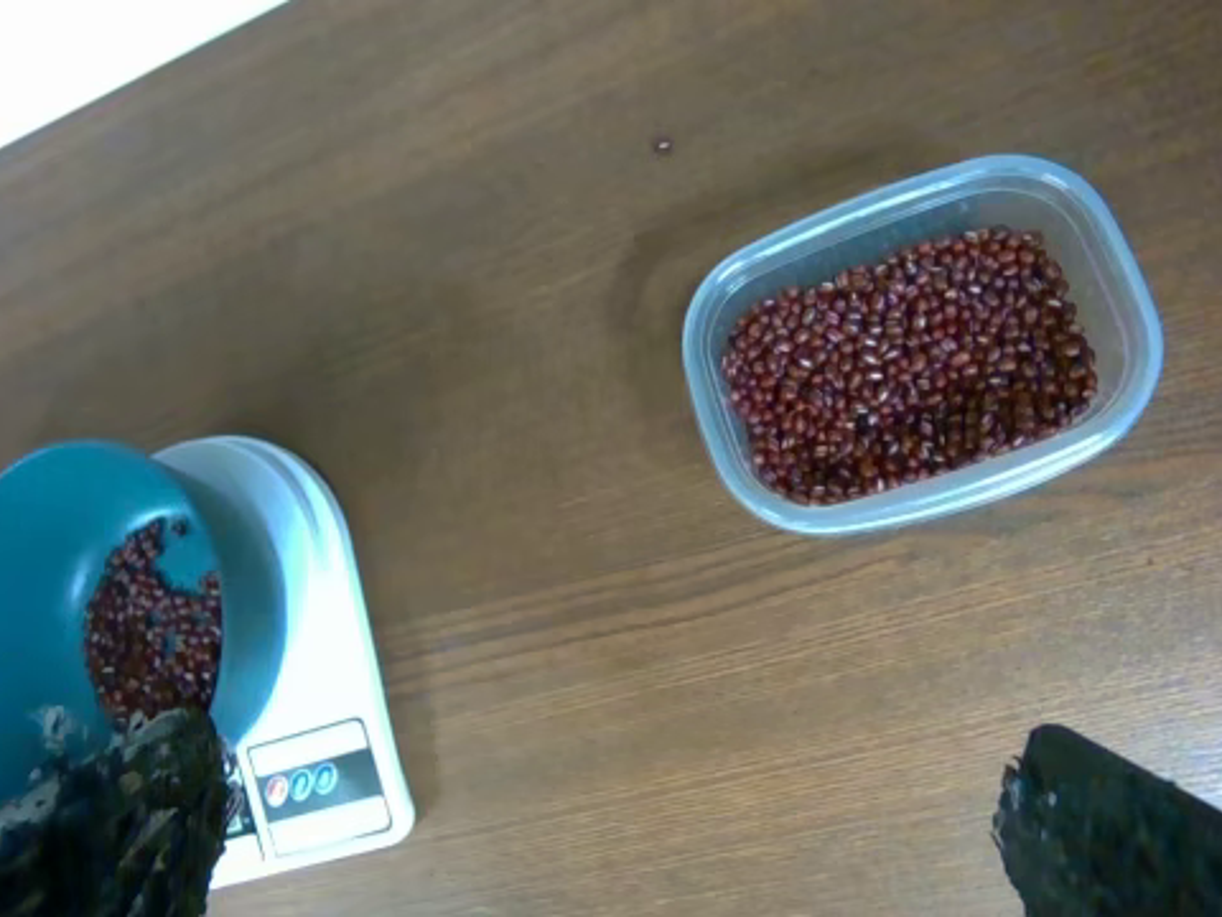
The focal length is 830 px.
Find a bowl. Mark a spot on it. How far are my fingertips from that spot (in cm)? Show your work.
Where the fingertips would meet: at (625, 760), depth ≈ 9.5 cm
Bowl: at (1022, 192), depth ≈ 30.3 cm
Ahead = object depth − fingertip depth = 30.3 − 9.5 = 20.8 cm
Right of the fingertips ≈ 14.6 cm
Down from the fingertips ≈ -13.2 cm
Straight-line distance = √(ahead² + right² + down²) = √(20.8² + 14.6² + (-13.2)²) = 28.6 cm
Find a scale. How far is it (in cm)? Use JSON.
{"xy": [324, 811], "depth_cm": 39.5}
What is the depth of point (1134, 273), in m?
0.280
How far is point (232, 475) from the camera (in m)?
0.408
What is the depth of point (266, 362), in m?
0.465
